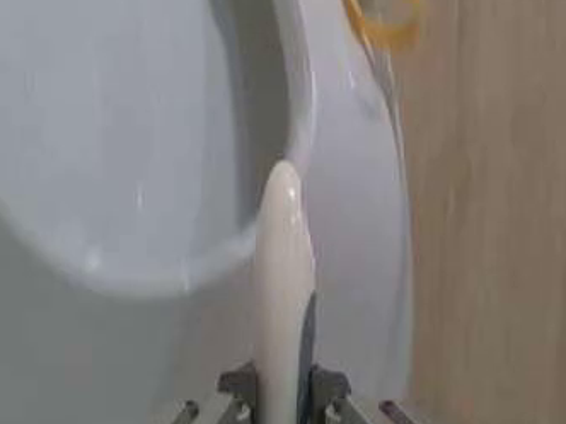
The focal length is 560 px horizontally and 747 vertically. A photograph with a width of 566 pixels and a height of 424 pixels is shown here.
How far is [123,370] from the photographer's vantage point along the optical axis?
8.45 inches

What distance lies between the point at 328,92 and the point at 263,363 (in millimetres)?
157

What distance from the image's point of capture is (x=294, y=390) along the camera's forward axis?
174 mm

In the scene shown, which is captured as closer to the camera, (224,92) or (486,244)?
(224,92)

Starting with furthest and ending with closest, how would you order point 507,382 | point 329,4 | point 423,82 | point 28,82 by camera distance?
point 423,82 → point 507,382 → point 329,4 → point 28,82

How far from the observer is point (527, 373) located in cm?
53.9

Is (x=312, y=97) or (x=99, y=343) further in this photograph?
(x=312, y=97)

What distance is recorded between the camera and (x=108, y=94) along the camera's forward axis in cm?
28.8

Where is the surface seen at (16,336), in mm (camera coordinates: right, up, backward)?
(-92, -32, -185)

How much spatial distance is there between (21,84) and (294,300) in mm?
162

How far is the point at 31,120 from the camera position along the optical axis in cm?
25.4

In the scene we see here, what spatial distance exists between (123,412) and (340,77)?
183 millimetres

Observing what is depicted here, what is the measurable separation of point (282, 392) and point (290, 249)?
35mm

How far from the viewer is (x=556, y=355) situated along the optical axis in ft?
1.729

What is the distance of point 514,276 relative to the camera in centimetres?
56.8

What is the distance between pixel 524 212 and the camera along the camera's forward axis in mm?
577

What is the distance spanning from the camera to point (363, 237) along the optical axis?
0.300 m

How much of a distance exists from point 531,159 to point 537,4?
0.139m

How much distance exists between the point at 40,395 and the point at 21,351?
0.052ft

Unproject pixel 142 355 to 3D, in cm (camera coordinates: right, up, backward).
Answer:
(-5.7, -4.3, -21.9)

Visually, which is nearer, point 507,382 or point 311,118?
point 311,118

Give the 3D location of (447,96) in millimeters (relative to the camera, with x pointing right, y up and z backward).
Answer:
(196, 103, -664)

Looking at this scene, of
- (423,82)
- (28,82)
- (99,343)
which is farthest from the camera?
(423,82)
